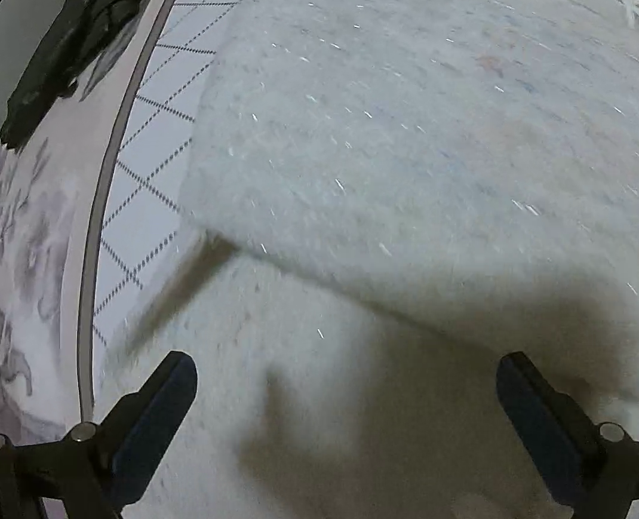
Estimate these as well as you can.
In the depth comparison of the fluffy white fleece garment at (460,128) and the quilted bed cover at (150,175), the closer one is the fluffy white fleece garment.
In the depth comparison of the point at (376,354) and the point at (62,374), the closer one is the point at (376,354).
The fluffy white fleece garment at (460,128) and the point at (338,275) sit about 9.1 centimeters from each other.
Judging by eye, the point at (348,258) is 17.1 centimeters from the camera.
The point at (338,275) has a depth from the camera of 17.5 centimeters.
The distance between the lens and the point at (363,503) is 14.7 centimeters.
The actual distance between the quilted bed cover at (150,175) and the point at (363,503) is close to 26.2 centimeters.
